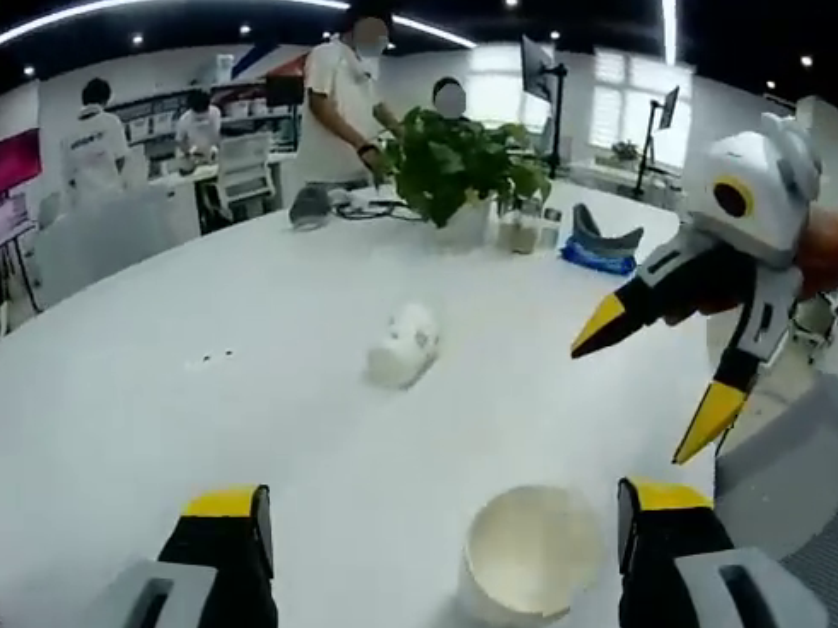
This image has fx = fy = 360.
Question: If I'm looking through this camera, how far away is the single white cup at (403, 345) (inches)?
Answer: 15.2 in

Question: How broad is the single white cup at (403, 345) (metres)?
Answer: 0.061 m

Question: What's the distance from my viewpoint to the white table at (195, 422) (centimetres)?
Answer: 32.1 cm

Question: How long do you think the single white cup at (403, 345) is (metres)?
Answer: 0.103 m

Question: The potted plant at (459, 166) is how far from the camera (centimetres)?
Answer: 65.8 cm

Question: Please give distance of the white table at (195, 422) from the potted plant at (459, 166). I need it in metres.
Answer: 0.614 m

